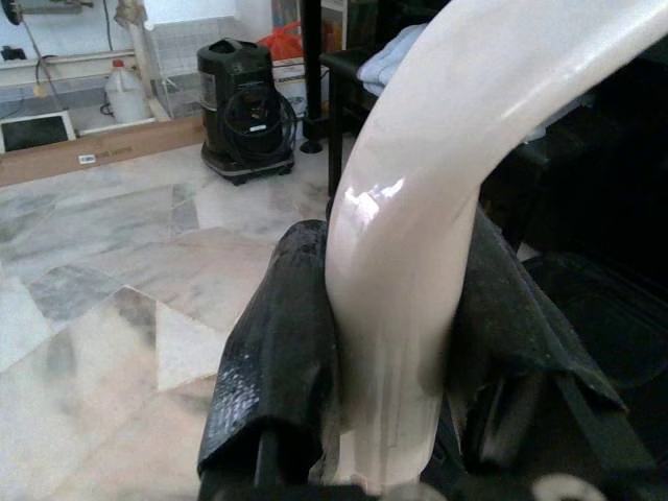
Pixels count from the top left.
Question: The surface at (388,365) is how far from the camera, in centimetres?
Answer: 6.7 centimetres

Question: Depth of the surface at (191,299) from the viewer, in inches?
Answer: 39.8 inches

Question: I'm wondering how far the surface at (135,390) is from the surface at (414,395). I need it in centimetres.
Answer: 90.1 centimetres

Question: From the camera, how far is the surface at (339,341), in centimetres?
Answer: 6.8 centimetres

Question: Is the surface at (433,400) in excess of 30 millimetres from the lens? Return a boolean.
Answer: true

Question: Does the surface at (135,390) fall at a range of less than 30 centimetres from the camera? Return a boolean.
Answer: false

